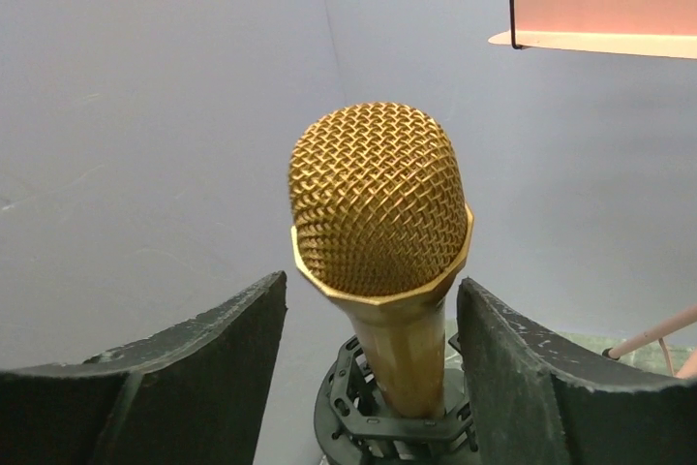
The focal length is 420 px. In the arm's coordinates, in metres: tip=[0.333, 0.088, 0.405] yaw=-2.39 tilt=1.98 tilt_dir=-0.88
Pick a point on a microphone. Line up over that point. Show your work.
Microphone: pixel (381, 213)
Going straight down, the gripper lands at: (388, 370)
Gap right in the picture ≈ 0.012 m
Gap up in the picture ≈ -0.041 m, ignoring height (the point only appears above the landing spot because of the viewpoint)
Picture right, in the arm's axes = (cos(yaw), sin(yaw)) = (cos(-2.39), sin(-2.39)) = (-0.731, -0.683)
Picture up, in the arm's axes = (-sin(yaw), cos(yaw)) = (0.683, -0.731)
Move = gap right × picture right + gap up × picture up = 0.012 × (-0.731, -0.683) + (-0.041) × (0.683, -0.731) = (-0.037, 0.022) m
Target = tip + move = (0.333, 0.088) + (-0.037, 0.022) = (0.296, 0.110) m
Distance to move = √((-0.037)² + 0.022²) = 0.043 m
Lined up before moving (within 0.02 m)? 0.043 ≥ 0.02, so no
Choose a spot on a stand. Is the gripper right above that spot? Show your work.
Stand: pixel (364, 436)
Going straight down, the gripper lands at: (388, 370)
Gap right in the picture ≈ -0.019 m
Gap up in the picture ≈ 0.008 m, ignoring height (the point only appears below the landing spot because of the viewpoint)
Picture right, in the arm's axes = (cos(yaw), sin(yaw)) = (cos(-2.39), sin(-2.39)) = (-0.731, -0.683)
Picture up, in the arm's axes = (-sin(yaw), cos(yaw)) = (0.683, -0.731)
Move = gap right × picture right + gap up × picture up = -0.019 × (-0.731, -0.683) + 0.008 × (0.683, -0.731) = (0.019, 0.007) m
Target = tip + move = (0.333, 0.088) + (0.019, 0.007) = (0.352, 0.095) m
Distance to move = √(0.019² + 0.007²) = 0.02025 m
Lined up (within 0.02 m)? 0.02025 ≥ 0.02, so no
